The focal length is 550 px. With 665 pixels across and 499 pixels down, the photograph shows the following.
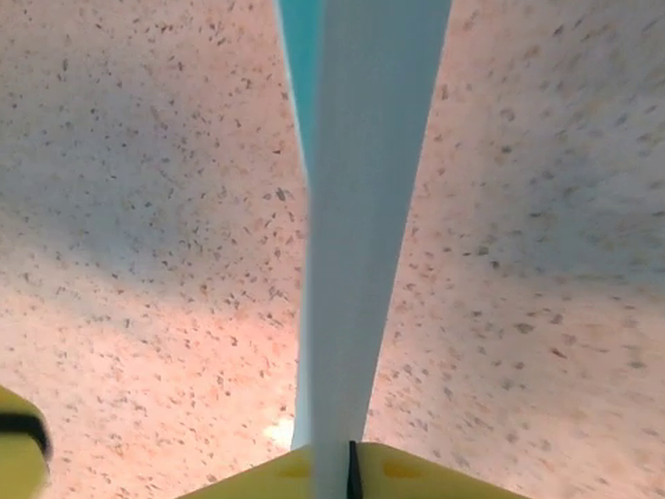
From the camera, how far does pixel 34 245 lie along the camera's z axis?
0.27m

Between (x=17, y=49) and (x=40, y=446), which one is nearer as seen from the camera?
(x=40, y=446)

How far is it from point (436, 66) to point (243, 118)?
7.6 centimetres

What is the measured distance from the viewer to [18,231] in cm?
27.6

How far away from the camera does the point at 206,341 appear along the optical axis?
0.726 ft

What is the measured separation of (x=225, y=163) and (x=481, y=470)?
0.475 feet

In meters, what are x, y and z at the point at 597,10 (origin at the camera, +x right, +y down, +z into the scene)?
(0.076, -0.068, 0.155)

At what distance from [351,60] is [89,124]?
5.42 inches

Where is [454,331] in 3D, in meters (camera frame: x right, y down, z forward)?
(0.039, 0.027, 0.174)

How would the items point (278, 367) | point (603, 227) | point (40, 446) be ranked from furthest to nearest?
point (278, 367), point (603, 227), point (40, 446)

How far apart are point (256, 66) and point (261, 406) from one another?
0.427 feet

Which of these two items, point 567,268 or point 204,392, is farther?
point 204,392

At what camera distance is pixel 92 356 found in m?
0.25

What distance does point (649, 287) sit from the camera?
14.9 centimetres

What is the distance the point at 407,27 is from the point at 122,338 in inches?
6.90

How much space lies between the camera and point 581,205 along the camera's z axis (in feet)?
0.52

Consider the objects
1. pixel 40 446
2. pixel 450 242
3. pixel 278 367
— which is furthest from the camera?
pixel 278 367

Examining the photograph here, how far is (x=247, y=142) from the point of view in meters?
0.21

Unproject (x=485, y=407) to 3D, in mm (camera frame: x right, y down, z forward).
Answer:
(49, 50, 170)

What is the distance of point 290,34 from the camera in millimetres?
200

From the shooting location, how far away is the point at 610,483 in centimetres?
15.4

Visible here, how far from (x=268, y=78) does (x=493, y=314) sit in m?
0.12

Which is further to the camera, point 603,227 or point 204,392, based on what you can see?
point 204,392
